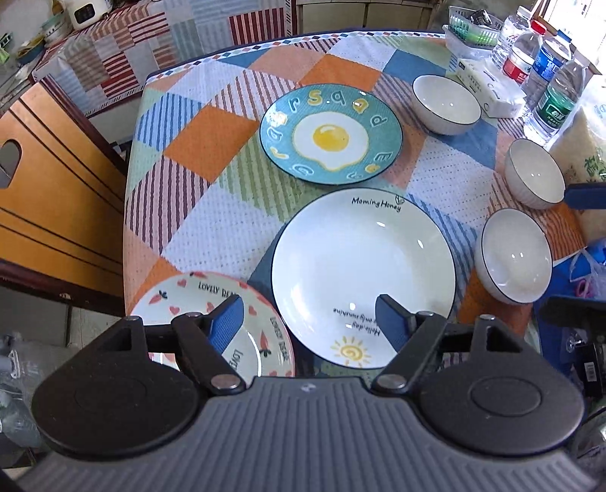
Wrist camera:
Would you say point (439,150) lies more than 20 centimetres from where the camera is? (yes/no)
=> yes
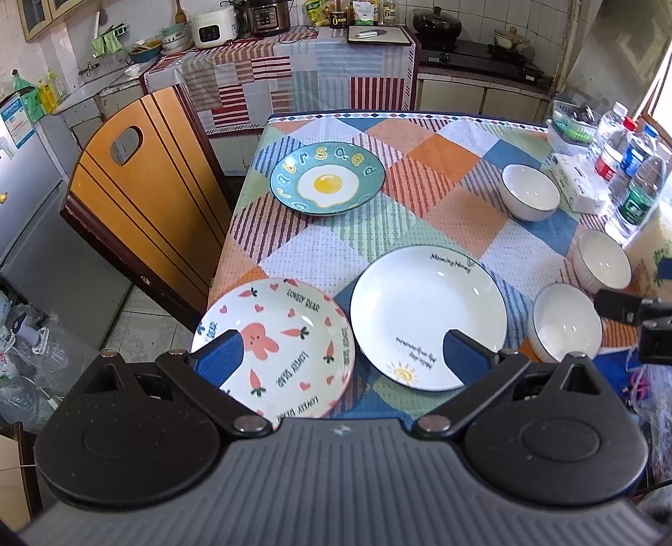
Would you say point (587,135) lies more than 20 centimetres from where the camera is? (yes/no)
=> yes
